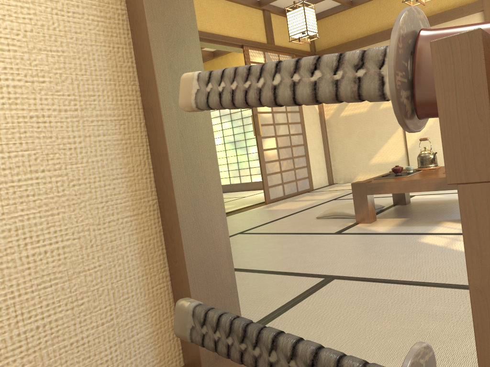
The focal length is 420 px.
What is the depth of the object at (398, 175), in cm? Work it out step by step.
Edges: (373, 178), (422, 170)
Real size ≈ 44.1 cm
Apparent size = √((422 − 373)² + (178 − 170)²) = 50 px
Distance = focal length × real size ÷ apparent size = 420 × 44.1 ÷ 50 = 370.4 cm
